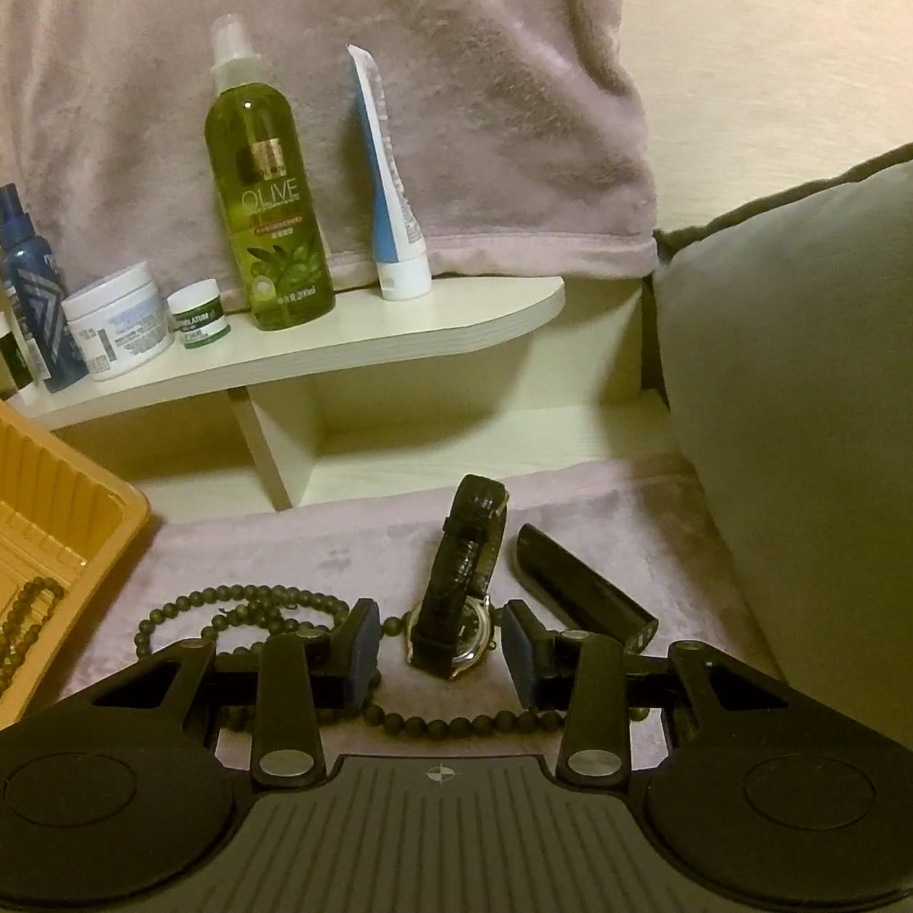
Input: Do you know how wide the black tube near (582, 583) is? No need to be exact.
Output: Roughly 24 mm.
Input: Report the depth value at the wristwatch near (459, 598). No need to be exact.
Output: Roughly 189 mm.
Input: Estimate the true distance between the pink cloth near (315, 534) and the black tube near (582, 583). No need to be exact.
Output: Roughly 146 mm.
